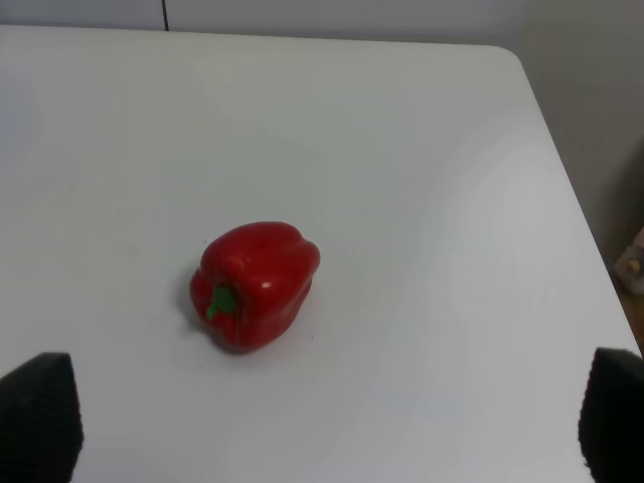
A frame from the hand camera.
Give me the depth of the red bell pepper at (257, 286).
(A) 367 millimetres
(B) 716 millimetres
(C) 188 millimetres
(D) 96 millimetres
A
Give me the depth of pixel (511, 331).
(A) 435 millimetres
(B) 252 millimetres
A
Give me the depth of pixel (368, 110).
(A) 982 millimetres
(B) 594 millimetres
B
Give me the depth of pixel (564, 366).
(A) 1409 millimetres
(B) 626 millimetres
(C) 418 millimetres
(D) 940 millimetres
C
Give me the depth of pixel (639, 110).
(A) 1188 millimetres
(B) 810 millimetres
B
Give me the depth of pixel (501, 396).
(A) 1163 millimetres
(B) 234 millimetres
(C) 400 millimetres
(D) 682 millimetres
C
